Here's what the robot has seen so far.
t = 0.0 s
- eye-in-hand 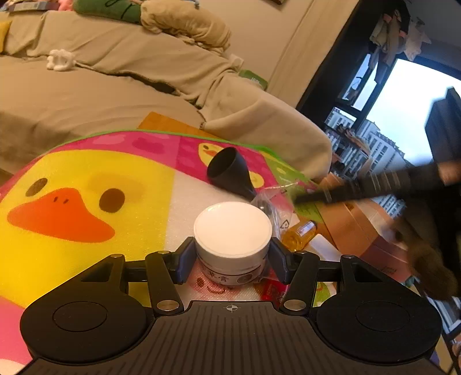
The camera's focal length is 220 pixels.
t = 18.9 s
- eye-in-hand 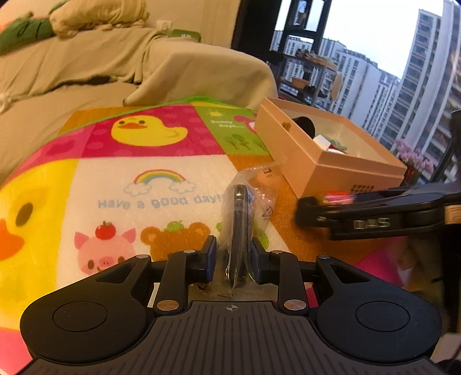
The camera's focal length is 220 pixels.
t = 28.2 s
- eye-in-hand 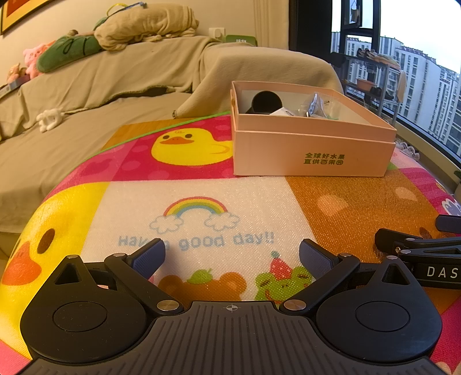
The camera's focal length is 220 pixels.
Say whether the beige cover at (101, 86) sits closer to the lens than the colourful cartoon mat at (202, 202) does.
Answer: no
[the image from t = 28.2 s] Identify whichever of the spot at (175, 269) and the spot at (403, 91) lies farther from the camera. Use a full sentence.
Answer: Comparing how far the spot at (175, 269) and the spot at (403, 91) are from the camera, the farther is the spot at (403, 91).
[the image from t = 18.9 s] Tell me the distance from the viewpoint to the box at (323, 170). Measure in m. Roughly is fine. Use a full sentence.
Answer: The estimated depth of the box at (323, 170) from the camera is 0.21m.
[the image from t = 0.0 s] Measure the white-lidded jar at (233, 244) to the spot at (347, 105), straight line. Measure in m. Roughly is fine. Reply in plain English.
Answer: Straight-line distance, the white-lidded jar at (233, 244) to the spot at (347, 105): 3.09m.
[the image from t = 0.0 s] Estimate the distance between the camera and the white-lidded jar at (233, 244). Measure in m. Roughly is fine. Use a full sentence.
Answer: The white-lidded jar at (233, 244) lies at roughly 0.12m from the camera.
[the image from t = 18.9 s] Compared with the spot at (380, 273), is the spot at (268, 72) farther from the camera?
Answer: yes
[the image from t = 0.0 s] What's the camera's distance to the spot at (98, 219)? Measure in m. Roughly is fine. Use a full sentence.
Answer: Looking through the camera, the spot at (98, 219) is about 0.14m away.
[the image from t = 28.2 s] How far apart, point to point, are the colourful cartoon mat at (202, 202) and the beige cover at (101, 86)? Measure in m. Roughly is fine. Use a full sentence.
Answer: The segment joining the colourful cartoon mat at (202, 202) and the beige cover at (101, 86) has a length of 0.94m.
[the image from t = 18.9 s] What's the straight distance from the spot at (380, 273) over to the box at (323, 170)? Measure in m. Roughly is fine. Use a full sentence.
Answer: As the crow flies, the spot at (380, 273) to the box at (323, 170) is 0.13m.
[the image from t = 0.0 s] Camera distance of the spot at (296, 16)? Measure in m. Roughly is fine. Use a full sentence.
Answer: The camera is separated from the spot at (296, 16) by 0.95m.
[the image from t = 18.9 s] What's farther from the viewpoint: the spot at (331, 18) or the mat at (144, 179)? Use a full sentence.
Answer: Between the spot at (331, 18) and the mat at (144, 179), the object deeper in the scene is the spot at (331, 18).
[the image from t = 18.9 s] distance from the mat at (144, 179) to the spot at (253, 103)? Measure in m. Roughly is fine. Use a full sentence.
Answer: The distance from the mat at (144, 179) to the spot at (253, 103) is 0.38m.
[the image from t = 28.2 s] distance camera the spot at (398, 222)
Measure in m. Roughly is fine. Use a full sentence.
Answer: In camera coordinates, the spot at (398, 222) has a depth of 0.17m.
